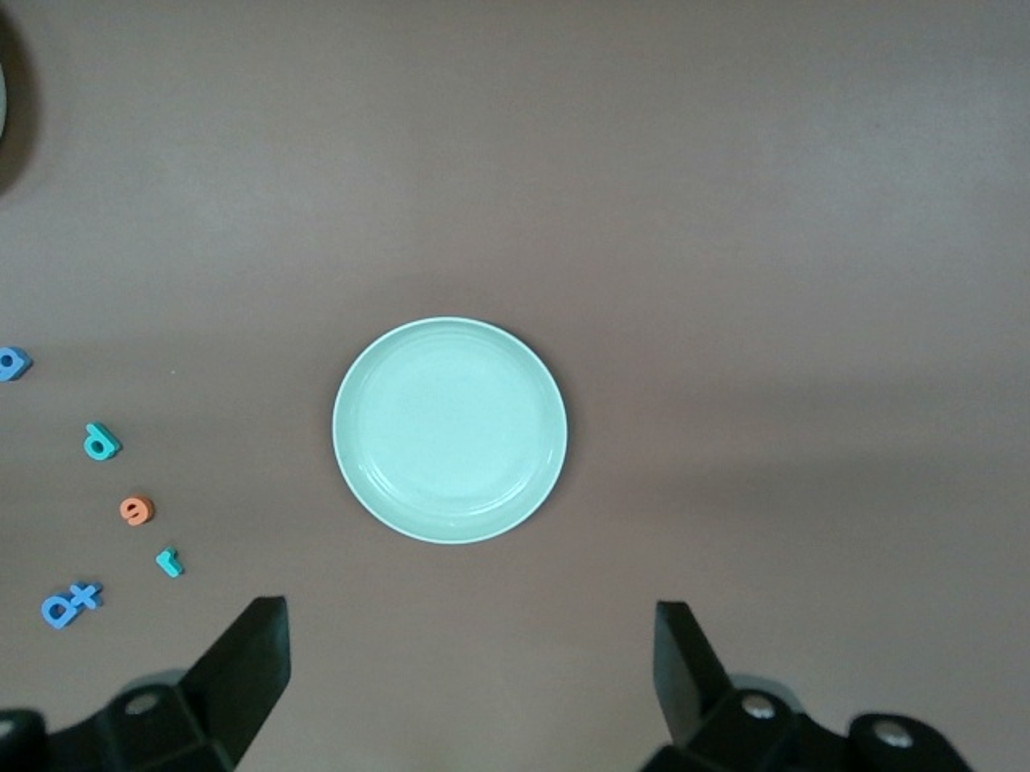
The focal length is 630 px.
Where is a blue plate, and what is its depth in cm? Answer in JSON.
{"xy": [448, 417], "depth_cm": 54.4}
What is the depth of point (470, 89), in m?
0.496
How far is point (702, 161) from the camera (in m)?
0.501
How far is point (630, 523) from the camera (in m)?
0.563
